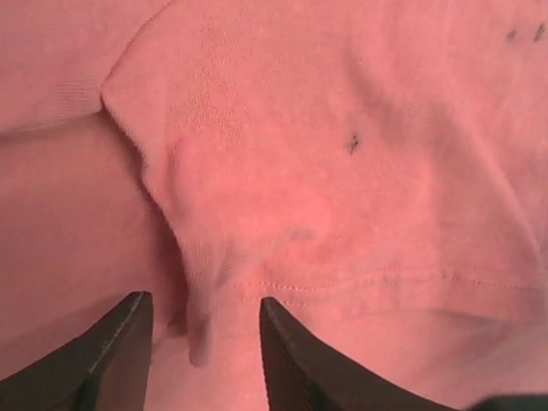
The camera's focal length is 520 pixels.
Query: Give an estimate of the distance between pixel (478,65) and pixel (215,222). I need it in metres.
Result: Around 0.115 metres.
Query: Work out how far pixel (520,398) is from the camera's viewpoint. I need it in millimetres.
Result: Maybe 36 millimetres.
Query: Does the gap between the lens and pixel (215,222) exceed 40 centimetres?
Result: No.
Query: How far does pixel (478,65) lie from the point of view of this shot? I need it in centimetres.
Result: Estimated at 20.3 centimetres.
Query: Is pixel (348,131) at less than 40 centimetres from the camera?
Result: Yes.
